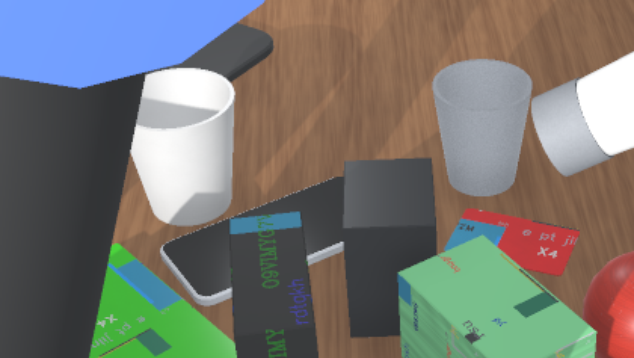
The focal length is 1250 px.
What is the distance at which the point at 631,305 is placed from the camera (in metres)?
0.71

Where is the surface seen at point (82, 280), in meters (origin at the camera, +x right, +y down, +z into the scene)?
(-0.050, 0.022, 0.271)

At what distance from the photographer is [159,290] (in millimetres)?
839

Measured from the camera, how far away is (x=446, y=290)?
2.406 ft

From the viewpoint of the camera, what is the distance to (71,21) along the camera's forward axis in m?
0.22

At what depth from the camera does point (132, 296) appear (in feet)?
2.74

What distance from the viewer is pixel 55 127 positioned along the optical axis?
0.797ft

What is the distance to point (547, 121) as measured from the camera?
0.42m

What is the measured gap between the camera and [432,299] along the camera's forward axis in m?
0.73

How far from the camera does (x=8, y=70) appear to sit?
21.8cm
